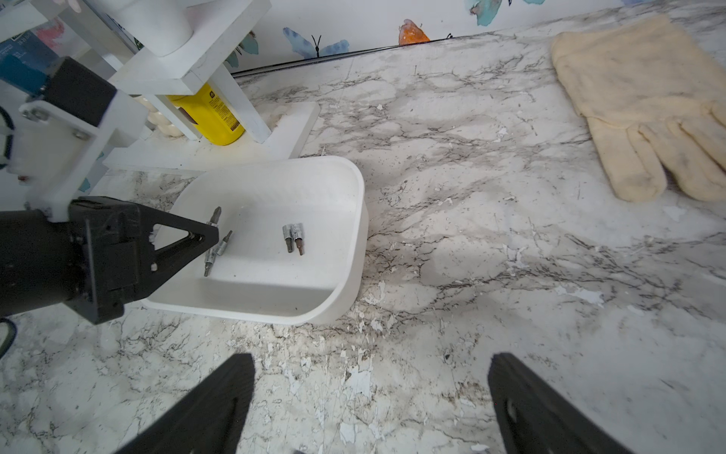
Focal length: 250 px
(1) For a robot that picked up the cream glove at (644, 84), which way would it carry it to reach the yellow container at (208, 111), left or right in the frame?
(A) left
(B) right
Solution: A
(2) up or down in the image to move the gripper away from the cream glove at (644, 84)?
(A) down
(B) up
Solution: A
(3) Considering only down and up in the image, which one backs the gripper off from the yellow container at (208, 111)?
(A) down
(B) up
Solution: A
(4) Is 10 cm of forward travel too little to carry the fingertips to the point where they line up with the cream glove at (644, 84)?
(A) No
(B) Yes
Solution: B
